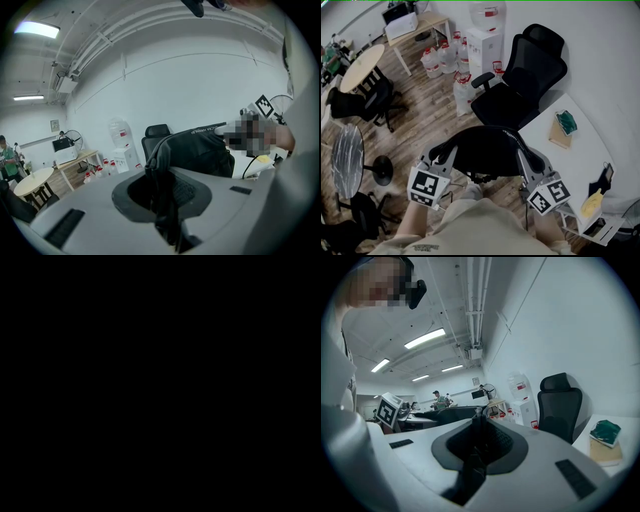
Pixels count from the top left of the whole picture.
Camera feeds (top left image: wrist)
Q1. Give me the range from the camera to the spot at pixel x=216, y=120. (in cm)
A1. 90.0

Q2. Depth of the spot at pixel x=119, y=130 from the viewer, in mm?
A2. 1121

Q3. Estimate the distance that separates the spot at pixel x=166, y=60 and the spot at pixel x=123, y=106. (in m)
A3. 1.069

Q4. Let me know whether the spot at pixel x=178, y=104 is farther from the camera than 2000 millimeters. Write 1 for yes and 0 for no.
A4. 0

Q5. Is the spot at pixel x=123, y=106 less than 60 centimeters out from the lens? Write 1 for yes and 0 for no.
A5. 0

